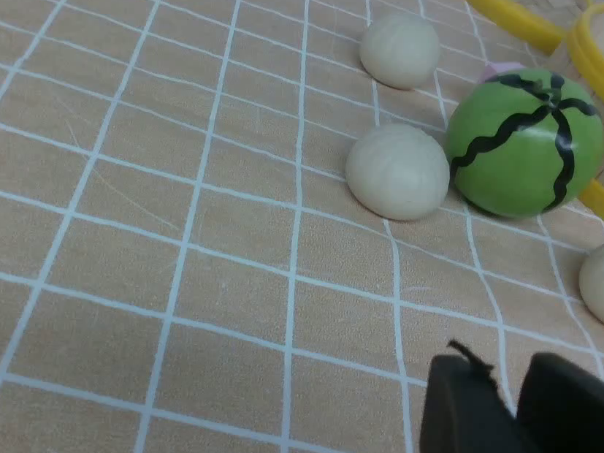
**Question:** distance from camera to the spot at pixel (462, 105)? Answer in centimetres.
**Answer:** 36.1 cm

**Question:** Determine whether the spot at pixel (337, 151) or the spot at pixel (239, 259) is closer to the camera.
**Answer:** the spot at pixel (239, 259)

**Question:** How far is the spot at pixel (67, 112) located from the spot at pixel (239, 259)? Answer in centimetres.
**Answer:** 11.0 cm

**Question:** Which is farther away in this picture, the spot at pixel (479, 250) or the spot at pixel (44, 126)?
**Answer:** the spot at pixel (479, 250)

